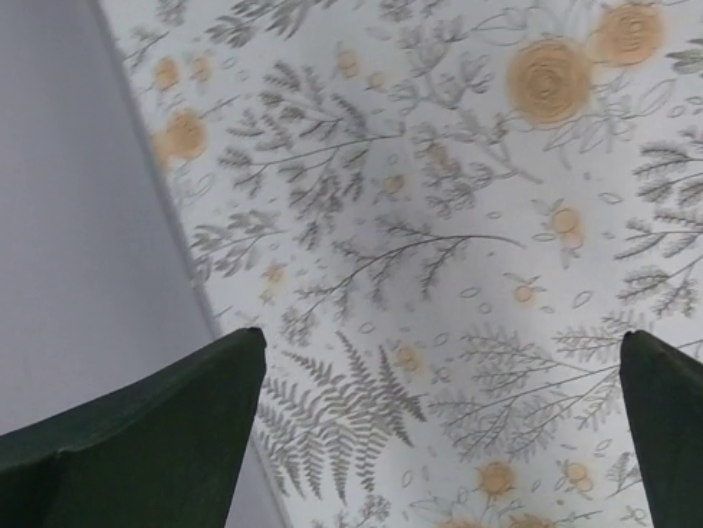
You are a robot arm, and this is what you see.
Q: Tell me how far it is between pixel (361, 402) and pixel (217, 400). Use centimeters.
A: about 25.0 cm
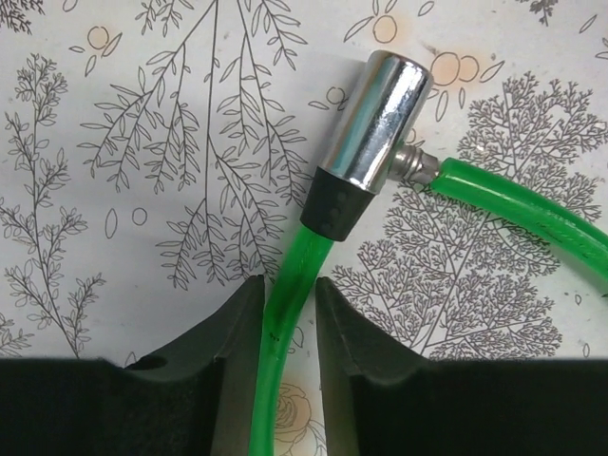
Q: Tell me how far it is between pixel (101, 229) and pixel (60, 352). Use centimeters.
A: about 5.5 cm
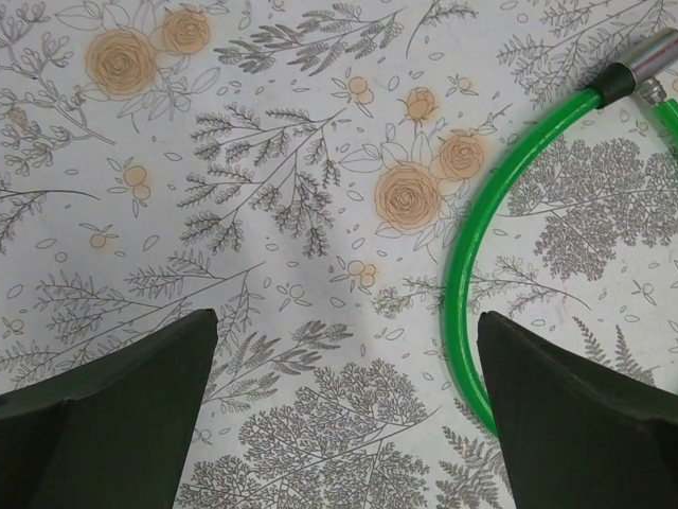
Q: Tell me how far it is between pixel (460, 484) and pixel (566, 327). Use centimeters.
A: about 11.4 cm
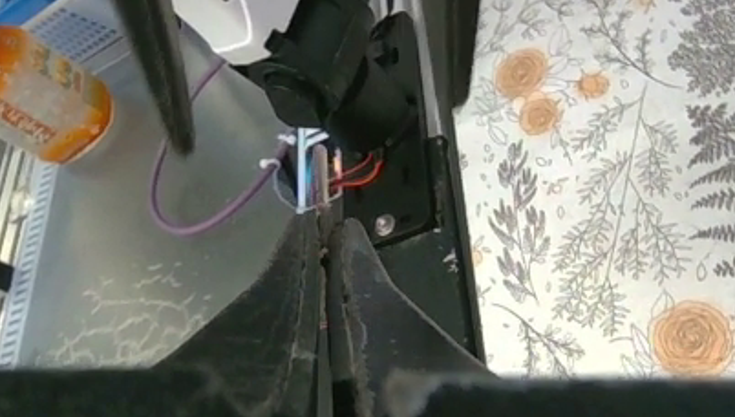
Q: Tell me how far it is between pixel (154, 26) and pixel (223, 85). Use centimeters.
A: about 61.7 cm
